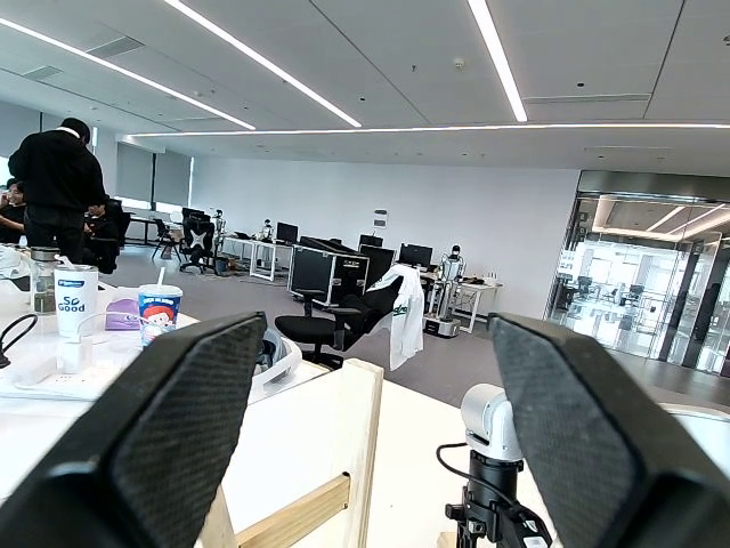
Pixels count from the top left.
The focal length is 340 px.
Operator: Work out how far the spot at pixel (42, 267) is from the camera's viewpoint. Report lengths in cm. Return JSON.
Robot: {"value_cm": 93.2}
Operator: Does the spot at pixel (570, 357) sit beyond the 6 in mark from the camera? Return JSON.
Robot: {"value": false}
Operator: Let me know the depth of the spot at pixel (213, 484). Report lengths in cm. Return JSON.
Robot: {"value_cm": 7.2}
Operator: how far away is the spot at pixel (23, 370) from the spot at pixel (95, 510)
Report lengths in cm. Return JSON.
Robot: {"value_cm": 75.1}
